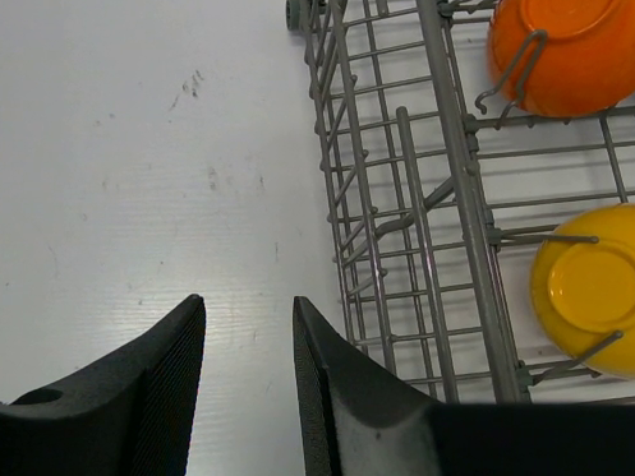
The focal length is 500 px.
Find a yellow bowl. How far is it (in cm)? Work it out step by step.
Pixel: (593, 291)
Edges: (603, 208), (603, 371)
Apparent size = 371 - 208 = 163 px
Real size ~ 9.8 cm
Depth = focal length * real size / apparent size = 500 * 9.8 / 163 = 30.1 cm
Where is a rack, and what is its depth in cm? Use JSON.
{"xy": [449, 186], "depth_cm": 16.5}
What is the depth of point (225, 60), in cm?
42.9
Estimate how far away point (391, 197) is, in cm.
40.2
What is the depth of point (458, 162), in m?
0.15
